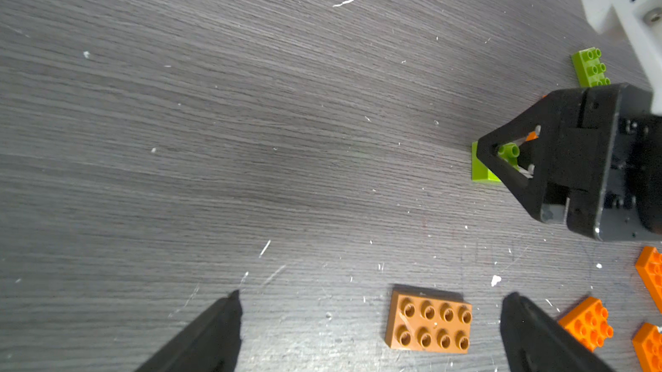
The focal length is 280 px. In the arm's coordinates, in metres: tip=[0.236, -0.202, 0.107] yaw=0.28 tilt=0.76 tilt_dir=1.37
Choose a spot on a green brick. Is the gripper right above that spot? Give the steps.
Green brick: pixel (591, 70)
Spot straight below the gripper: (306, 267)
Offset right in the picture ≈ 0.299 m
Offset up in the picture ≈ 0.174 m
Picture right, in the arm's axes = (cos(yaw), sin(yaw)) = (cos(0.28), sin(0.28)) = (0.961, 0.276)
Picture up, in the arm's axes = (-sin(yaw), cos(yaw)) = (-0.276, 0.961)
Move = offset right × picture right + offset up × picture up = 0.299 × (0.961, 0.276) + 0.174 × (-0.276, 0.961) = (0.239, 0.250) m
New position = tip + move = (0.236, -0.202) + (0.239, 0.250) = (0.475, 0.048) m
Length of the move = √(0.239² + 0.250²) = 0.346 m
Lined up (within 0.02 m)? 0.346 ≥ 0.02, so no
